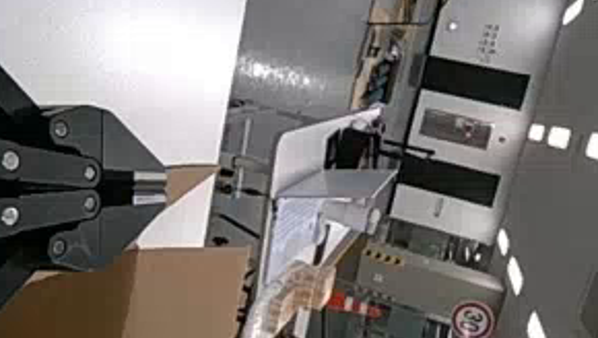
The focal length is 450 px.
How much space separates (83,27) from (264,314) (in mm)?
940

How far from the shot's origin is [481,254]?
28.472 ft

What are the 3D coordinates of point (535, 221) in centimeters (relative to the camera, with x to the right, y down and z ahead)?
(365.0, 81.1, 651.9)

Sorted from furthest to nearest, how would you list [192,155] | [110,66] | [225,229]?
[225,229]
[192,155]
[110,66]

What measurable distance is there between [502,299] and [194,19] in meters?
7.888

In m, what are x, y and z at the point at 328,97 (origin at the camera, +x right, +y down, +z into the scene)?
(0.271, -0.616, 3.906)

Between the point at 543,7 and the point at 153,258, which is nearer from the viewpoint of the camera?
the point at 153,258

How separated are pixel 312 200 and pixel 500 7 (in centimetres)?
826.0

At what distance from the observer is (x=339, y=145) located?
4.903 ft

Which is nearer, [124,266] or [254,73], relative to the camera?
[124,266]

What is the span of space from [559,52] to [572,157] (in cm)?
310.1

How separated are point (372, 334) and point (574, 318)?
19.573ft

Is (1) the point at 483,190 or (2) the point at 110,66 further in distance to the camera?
(1) the point at 483,190

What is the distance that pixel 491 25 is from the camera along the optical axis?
8.146 m

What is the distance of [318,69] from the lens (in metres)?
3.584

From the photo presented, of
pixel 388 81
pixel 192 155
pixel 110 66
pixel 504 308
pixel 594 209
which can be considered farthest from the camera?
pixel 504 308

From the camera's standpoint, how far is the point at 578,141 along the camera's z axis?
17.876 feet

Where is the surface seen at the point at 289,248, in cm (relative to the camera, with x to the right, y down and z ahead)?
(-2.2, 22.0, 123.6)

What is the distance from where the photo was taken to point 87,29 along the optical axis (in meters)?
0.339

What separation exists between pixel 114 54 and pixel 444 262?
8.079 metres

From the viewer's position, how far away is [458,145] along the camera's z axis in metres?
8.610

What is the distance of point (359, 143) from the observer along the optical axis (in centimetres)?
149.9

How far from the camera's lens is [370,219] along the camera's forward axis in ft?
4.945
